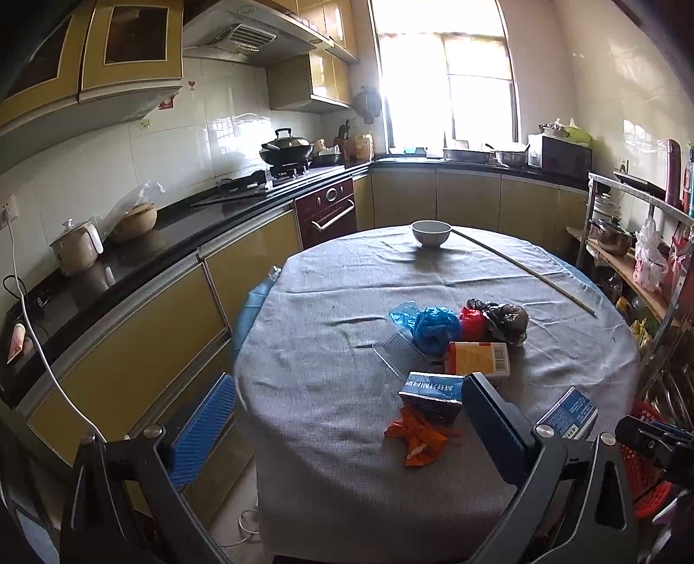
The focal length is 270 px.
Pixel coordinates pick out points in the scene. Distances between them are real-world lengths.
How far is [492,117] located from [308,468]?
2.493 metres

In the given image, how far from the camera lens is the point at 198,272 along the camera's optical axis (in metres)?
0.545

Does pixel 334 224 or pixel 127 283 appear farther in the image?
pixel 334 224

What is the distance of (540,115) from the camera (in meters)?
1.311

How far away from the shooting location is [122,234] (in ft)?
1.975

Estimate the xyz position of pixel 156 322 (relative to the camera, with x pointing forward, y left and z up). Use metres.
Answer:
(0.449, 0.392, -0.051)

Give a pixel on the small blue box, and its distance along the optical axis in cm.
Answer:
(430, 391), 26.6 cm

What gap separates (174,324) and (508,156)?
212.2 centimetres

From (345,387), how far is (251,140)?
1536 mm

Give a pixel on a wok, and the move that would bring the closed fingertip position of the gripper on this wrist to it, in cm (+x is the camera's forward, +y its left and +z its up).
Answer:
[286,150], offset (104.3, 29.9, 77.9)

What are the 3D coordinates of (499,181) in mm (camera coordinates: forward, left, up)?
(1351, -959, 732)

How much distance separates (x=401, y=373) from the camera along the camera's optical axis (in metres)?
0.362

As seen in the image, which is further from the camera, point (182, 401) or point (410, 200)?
point (410, 200)

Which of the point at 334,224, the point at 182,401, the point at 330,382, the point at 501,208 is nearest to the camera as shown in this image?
the point at 330,382

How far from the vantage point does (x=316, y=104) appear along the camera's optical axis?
58.23 inches

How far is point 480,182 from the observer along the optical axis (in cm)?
140.6

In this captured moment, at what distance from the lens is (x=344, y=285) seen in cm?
59.0

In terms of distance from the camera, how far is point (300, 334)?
0.460 m

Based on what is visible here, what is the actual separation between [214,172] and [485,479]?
1.490 m
